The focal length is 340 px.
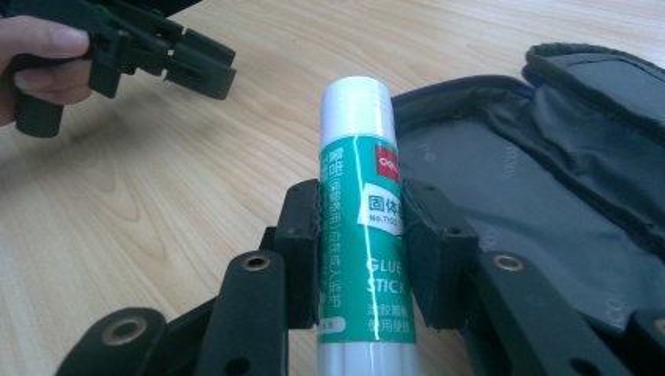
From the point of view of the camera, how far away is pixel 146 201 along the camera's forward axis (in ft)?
0.73

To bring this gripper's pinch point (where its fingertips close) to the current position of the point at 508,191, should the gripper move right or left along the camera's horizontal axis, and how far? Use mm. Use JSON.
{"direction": "right", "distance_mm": 89}

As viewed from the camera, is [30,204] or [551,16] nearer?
[30,204]

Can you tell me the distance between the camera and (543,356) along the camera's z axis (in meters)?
0.05

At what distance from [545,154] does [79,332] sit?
271 millimetres

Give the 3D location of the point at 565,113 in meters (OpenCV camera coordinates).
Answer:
(0.135, -0.043, 0.196)

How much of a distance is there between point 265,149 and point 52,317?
153mm

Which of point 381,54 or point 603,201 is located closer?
point 603,201

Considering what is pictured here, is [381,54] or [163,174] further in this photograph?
[381,54]

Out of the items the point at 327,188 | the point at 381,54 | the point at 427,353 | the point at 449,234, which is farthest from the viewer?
the point at 381,54

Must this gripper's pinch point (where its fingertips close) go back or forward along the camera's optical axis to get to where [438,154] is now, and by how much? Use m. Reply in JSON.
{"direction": "forward", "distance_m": 0.095}

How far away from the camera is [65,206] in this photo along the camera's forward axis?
230mm

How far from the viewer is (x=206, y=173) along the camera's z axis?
0.23 metres

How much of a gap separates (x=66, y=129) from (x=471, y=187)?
0.32m

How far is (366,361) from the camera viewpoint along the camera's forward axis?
0.07 m

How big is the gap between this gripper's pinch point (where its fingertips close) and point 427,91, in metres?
0.12

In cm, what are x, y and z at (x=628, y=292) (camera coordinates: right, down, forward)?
(12.9, 4.6, 14.8)

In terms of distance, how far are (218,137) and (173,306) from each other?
0.13 m

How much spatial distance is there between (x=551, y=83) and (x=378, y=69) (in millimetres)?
131

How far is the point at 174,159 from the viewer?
0.810 ft

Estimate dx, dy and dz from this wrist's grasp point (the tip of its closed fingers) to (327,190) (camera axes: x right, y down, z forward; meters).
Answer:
(-0.010, -0.006, -0.017)

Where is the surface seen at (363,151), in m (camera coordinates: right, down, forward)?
(0.009, -0.010, 0.097)

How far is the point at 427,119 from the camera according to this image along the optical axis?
0.22 m

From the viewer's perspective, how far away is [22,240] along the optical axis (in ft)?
0.71

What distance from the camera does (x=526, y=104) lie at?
0.21m

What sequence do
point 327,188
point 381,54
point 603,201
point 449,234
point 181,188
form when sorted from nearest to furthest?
point 449,234 < point 327,188 < point 603,201 < point 181,188 < point 381,54

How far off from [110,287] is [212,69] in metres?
0.14
